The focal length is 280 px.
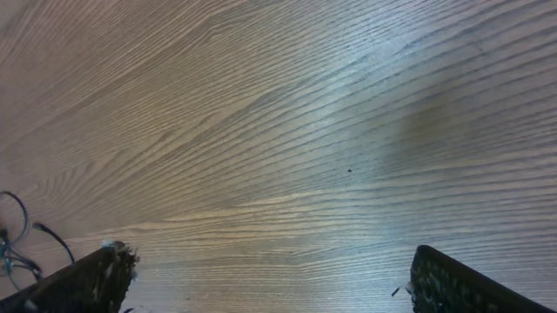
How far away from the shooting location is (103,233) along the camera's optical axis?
50.0 centimetres

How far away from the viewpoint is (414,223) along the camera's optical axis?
287mm

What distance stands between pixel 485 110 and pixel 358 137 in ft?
0.358

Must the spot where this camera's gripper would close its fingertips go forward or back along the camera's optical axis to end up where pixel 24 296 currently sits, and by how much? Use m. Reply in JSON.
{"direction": "back", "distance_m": 0.035}

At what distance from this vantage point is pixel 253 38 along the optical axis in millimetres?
305

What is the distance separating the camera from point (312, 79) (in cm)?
29.1

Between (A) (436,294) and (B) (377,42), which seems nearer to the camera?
(A) (436,294)

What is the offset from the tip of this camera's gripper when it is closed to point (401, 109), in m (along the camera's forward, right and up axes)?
(0.171, 0.119, 0.078)

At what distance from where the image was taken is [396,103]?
0.266 meters

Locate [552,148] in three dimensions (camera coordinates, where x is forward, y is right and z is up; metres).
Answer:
(0.230, 0.226, 0.006)

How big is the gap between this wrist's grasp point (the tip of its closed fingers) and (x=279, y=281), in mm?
308

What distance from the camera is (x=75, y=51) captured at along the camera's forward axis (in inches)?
16.30

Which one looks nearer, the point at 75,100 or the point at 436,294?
the point at 436,294

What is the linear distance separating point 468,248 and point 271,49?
0.281m

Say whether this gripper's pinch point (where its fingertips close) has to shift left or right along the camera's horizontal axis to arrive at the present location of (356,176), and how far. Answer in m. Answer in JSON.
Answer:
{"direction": "right", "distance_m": 0.085}

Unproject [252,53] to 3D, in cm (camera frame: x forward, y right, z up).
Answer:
(30.9, -2.5, 11.2)

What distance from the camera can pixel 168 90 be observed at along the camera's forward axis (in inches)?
14.40

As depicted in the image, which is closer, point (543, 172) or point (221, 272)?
point (543, 172)

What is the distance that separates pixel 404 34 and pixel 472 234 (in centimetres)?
19.9

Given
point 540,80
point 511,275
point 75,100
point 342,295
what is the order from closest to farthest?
point 540,80, point 511,275, point 342,295, point 75,100

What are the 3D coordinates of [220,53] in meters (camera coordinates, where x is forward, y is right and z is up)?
(0.324, -0.064, 0.117)

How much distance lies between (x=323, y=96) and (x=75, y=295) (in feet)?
0.859

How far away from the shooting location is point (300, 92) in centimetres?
29.9

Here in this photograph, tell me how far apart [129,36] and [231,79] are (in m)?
0.163

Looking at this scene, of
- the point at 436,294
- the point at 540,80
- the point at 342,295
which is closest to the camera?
the point at 436,294

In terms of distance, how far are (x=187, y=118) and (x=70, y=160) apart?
274mm

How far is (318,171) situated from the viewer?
0.314 metres
